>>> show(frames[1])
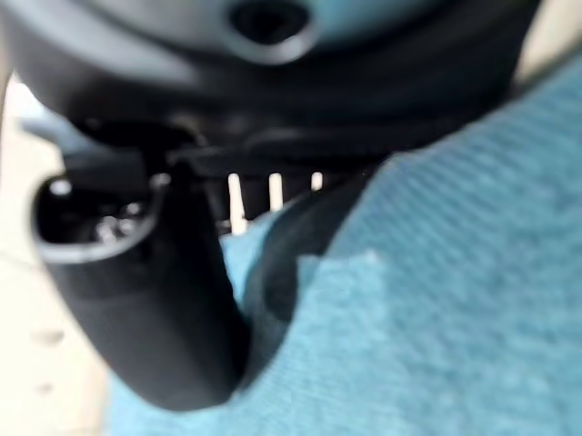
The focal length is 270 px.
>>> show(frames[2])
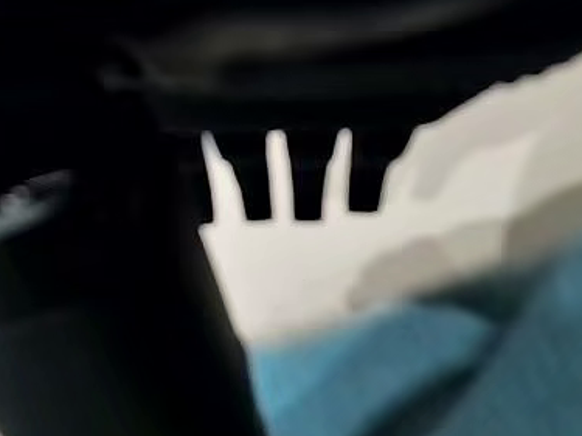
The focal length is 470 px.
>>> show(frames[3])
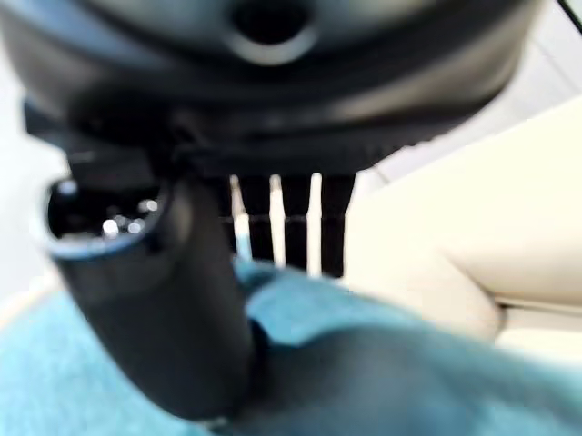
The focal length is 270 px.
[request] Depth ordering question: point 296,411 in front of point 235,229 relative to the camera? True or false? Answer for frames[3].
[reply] true
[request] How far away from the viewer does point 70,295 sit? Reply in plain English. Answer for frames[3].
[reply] Close to 2.4 inches.
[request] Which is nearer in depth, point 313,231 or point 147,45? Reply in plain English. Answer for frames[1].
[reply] It's point 147,45.
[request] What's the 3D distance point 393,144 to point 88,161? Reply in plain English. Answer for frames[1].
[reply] Somewhere around 2.7 inches.
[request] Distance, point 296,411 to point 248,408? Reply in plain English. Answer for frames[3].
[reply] Close to 0.6 inches.
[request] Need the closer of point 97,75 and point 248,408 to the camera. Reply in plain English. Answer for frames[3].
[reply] Point 97,75, I think.
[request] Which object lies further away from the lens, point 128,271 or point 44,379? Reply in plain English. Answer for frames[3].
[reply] Point 44,379 sits farther back.
